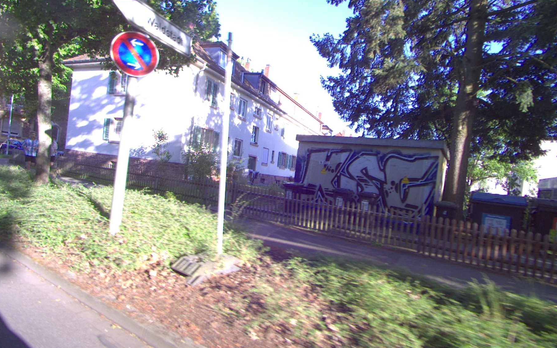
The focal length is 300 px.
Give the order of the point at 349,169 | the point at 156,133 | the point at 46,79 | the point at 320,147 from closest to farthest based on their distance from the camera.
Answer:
the point at 46,79 → the point at 349,169 → the point at 320,147 → the point at 156,133

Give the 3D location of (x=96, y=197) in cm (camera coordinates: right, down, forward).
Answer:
(-340, 42, 569)

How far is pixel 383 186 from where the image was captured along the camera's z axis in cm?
963

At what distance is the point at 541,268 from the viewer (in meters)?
6.44

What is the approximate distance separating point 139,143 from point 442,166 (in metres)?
15.6

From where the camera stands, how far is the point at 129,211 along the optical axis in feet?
16.4

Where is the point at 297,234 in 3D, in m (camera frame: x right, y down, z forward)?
(0.44, 1.38, 7.16)

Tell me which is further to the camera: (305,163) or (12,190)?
(305,163)

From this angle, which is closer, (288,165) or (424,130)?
(424,130)

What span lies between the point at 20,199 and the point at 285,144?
81.2 ft

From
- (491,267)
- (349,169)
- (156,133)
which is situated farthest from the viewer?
(156,133)

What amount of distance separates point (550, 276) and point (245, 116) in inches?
760

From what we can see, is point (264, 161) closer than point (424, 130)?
No

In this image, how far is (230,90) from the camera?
3.81m

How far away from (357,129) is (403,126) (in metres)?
2.47

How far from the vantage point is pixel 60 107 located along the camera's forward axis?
25242mm

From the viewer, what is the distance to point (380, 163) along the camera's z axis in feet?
31.9

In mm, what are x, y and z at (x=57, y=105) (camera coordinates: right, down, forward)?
(-18754, -5598, 26037)

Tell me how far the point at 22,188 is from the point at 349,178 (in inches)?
344

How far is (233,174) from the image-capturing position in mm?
15601

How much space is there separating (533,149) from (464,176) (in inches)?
229

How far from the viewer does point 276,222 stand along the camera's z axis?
846cm

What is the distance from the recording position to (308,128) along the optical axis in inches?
1329
